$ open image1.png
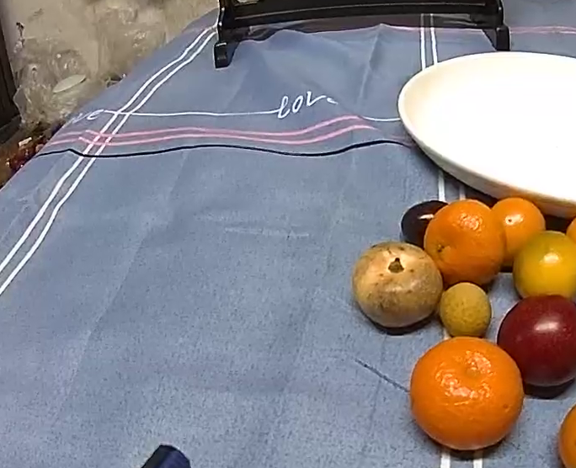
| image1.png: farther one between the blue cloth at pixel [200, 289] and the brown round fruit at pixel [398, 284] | blue cloth |
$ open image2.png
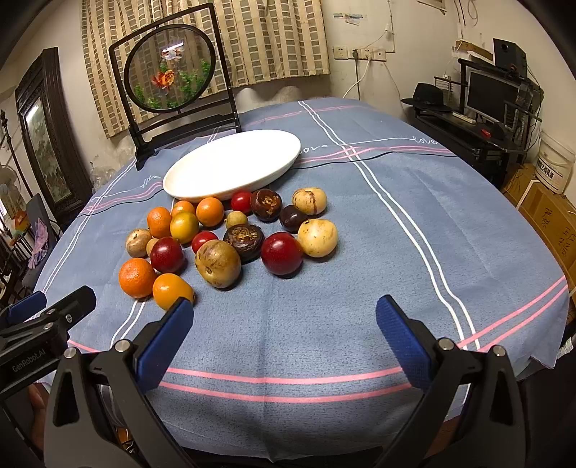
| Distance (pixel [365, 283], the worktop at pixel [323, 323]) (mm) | 53 |
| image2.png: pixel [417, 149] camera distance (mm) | 339 |
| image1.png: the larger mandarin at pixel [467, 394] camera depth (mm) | 174 |
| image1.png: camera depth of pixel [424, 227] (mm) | 279 |
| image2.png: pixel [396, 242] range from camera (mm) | 207 |
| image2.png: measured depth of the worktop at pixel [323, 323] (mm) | 159 |
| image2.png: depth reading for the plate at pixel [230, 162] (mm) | 411 |
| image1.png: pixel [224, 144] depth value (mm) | 419 |
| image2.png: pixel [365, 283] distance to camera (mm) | 181 |
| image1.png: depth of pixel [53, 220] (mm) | 383 |
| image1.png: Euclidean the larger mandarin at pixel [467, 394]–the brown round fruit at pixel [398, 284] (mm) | 72 |
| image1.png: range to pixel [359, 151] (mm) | 374 |
